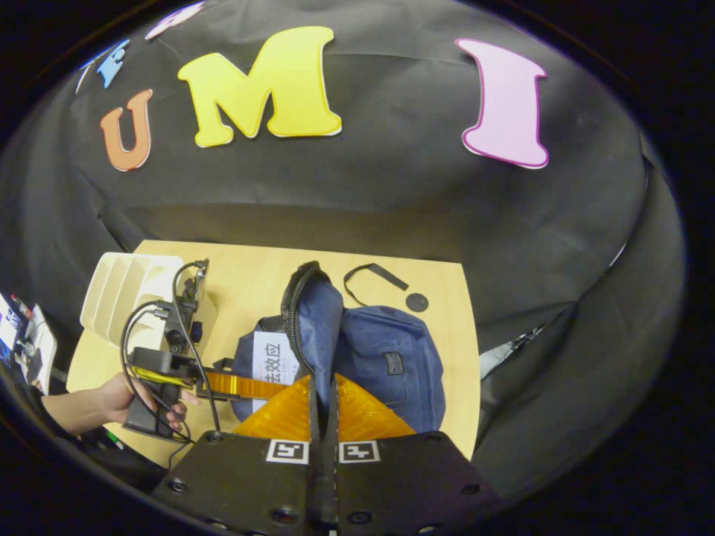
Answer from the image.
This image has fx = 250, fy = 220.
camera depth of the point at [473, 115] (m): 0.295
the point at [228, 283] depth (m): 0.554
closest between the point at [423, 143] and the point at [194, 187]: point at [423, 143]
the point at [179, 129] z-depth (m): 0.360
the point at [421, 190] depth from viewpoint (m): 0.444
